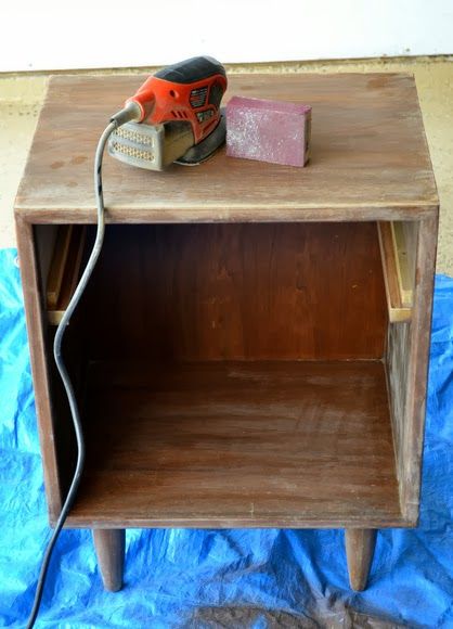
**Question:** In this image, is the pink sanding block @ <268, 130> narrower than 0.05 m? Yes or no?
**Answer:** No.

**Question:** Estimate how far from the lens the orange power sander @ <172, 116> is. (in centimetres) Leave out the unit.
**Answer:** 184.1

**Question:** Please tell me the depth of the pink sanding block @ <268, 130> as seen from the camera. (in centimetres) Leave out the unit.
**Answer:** 185.9

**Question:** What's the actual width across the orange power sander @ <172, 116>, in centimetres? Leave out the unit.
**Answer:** 10.5

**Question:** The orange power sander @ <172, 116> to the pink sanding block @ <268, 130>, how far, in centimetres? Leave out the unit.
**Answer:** 10.5

